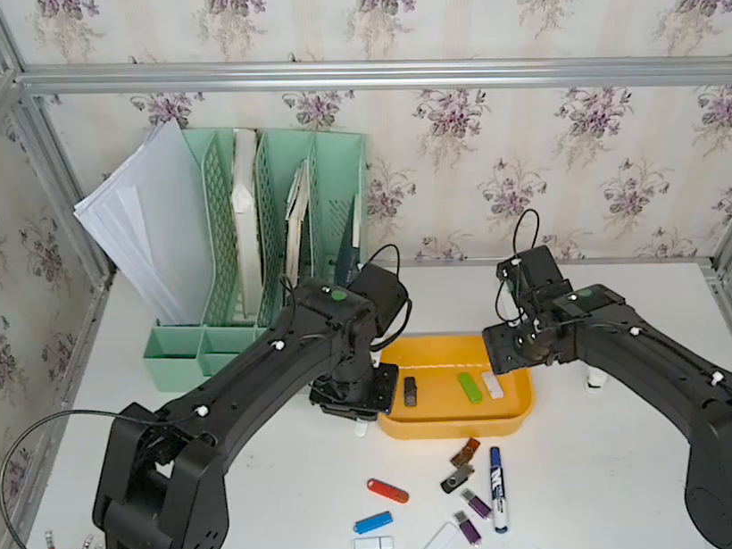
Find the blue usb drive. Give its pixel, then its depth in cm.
(382, 520), 91.2 cm
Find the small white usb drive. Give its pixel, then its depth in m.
(361, 544), 0.882 m
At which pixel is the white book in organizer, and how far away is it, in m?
(245, 201), 0.945 m
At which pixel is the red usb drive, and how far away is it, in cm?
(384, 488), 94.5 cm
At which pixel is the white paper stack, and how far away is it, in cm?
(153, 212), 96.0 cm
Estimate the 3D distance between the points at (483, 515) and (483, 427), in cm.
14.8
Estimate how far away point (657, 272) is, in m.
1.26
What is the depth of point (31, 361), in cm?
103.2
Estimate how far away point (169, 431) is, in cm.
51.2
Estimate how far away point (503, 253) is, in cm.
126.8
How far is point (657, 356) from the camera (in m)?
0.60
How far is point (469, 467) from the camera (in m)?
0.97
